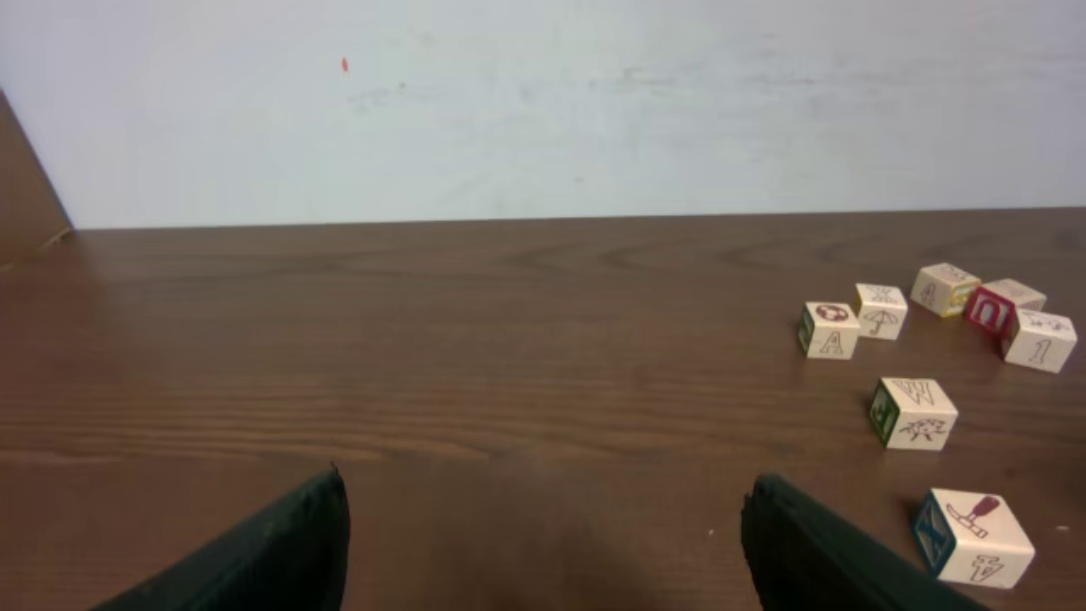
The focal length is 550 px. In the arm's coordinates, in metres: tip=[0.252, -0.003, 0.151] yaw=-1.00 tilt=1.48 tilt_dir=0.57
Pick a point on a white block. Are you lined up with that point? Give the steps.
White block: pixel (879, 299)
Spot straight below the gripper: below the picture
Error right in the picture ≈ 0.237 m
Error up in the picture ≈ 0.277 m
Picture right, in the arm's axes = (cos(yaw), sin(yaw)) = (cos(-1.00), sin(-1.00)) = (0.540, -0.841)
Picture up, in the arm's axes = (-sin(yaw), cos(yaw)) = (0.841, 0.540)
Move = error right × picture right + error up × picture up = 0.237 × (0.540, -0.841) + 0.277 × (0.841, 0.540) = (0.361, -0.050) m
New position = tip + move = (0.252, -0.003) + (0.361, -0.050) = (0.613, -0.053) m
Distance to move = √(0.361² + (-0.050)²) = 0.364 m
Lined up (within 0.02 m)? 0.364 ≥ 0.02, so no
